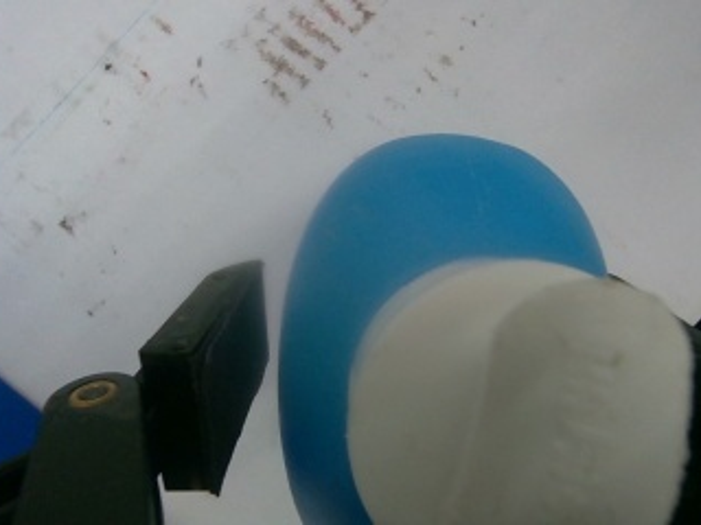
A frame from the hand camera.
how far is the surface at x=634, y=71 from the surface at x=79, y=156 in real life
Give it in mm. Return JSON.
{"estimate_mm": 270}

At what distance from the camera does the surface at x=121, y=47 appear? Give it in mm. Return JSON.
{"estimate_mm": 221}

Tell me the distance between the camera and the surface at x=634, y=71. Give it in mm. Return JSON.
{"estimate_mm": 230}

